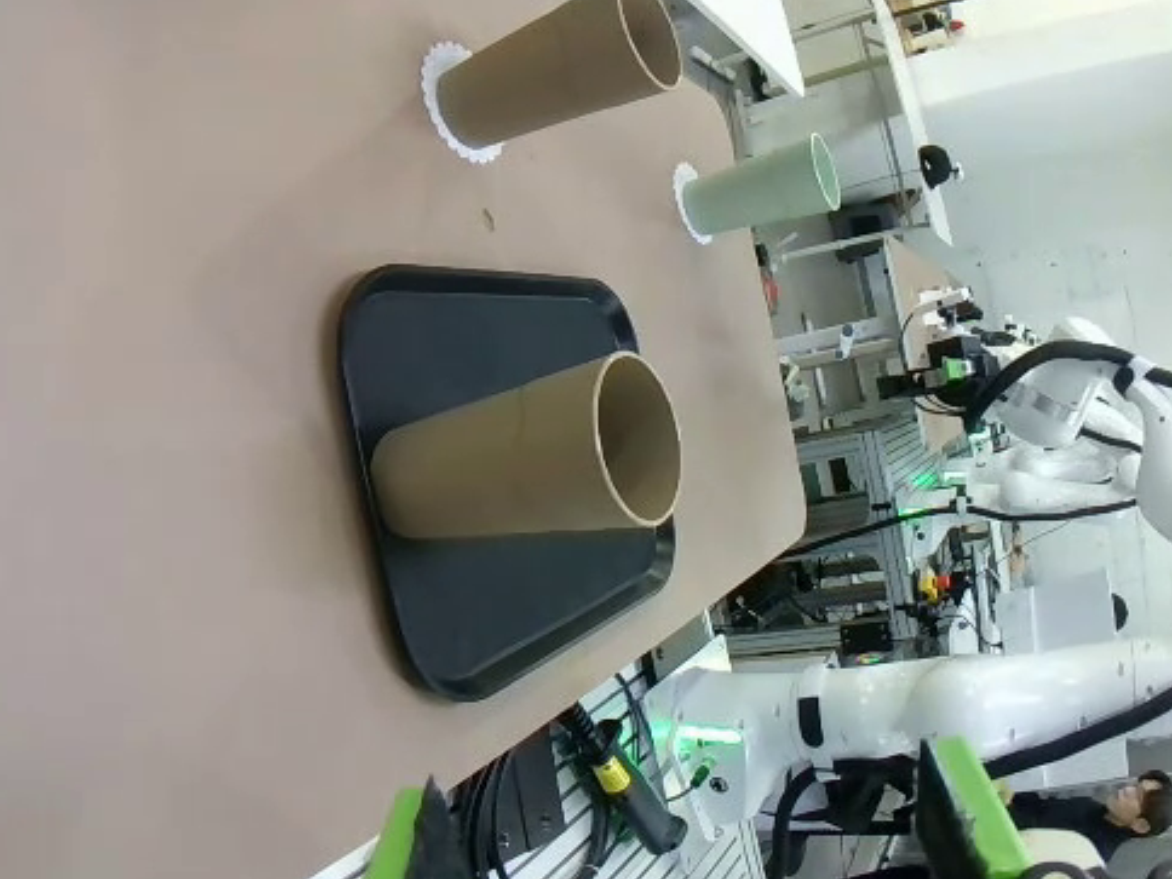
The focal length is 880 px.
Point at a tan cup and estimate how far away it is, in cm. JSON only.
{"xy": [526, 449], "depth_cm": 41.0}
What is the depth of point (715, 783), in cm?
105.7
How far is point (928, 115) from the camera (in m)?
3.613
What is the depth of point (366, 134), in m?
0.473
